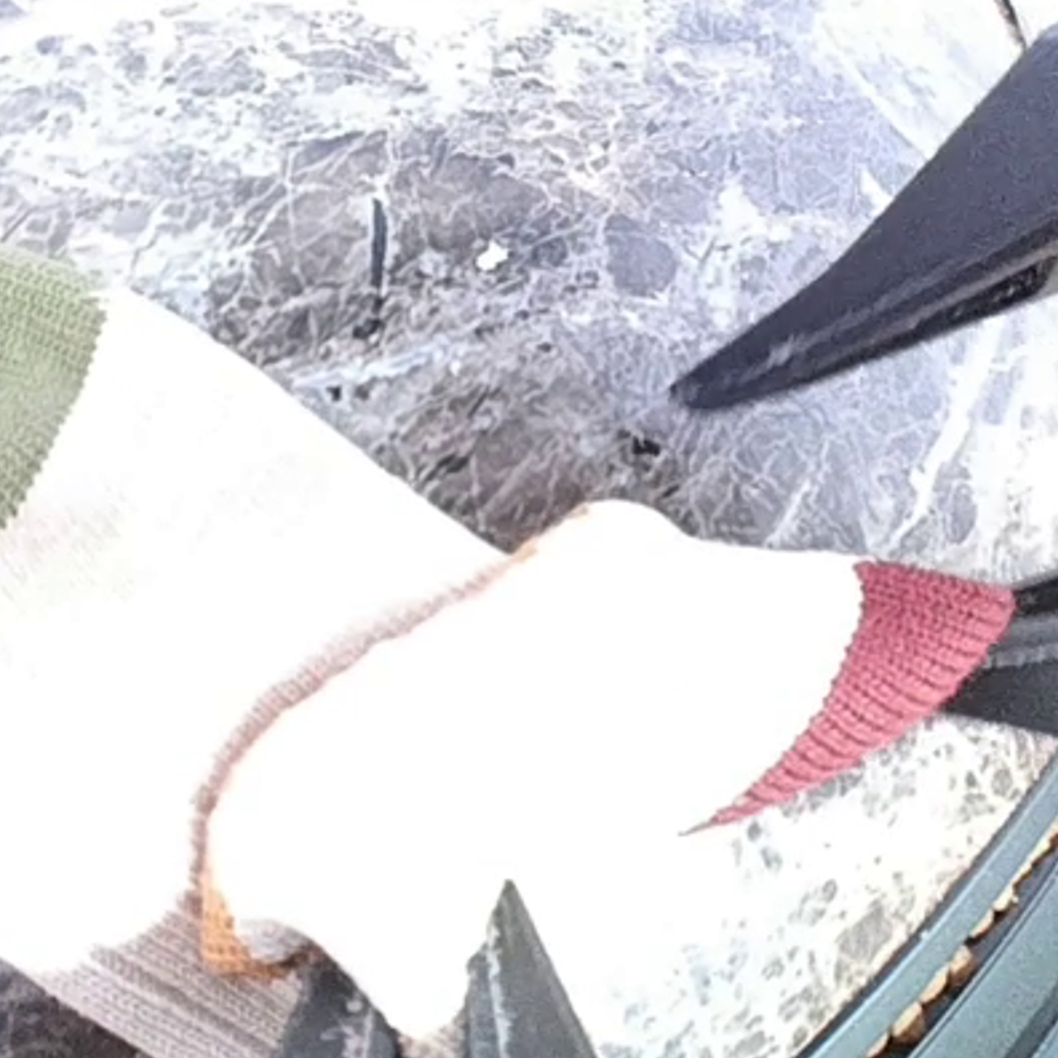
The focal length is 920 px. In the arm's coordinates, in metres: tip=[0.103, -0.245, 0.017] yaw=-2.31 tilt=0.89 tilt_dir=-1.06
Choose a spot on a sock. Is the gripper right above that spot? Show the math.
Sock: at (161, 690)
Going straight down, the gripper lands at: (393, 909)
Gap right in the picture ≈ -0.030 m
Gap up in the picture ≈ 0.025 m
Picture right, in the arm's axes = (cos(yaw), sin(yaw)) = (cos(-2.31), sin(-2.31)) = (-0.674, -0.739)
Picture up, in the arm's axes = (-sin(yaw), cos(yaw)) = (0.739, -0.674)
Move = gap right × picture right + gap up × picture up = -0.030 × (-0.674, -0.739) + 0.025 × (0.739, -0.674) = (0.039, 0.005) m
Target = tip + move = (0.103, -0.245) + (0.039, 0.005) = (0.142, -0.240) m
Length of the move = √(0.039² + 0.005²) = 0.039 m
Lined up (within 0.02 m)? 0.039 ≥ 0.02, so no
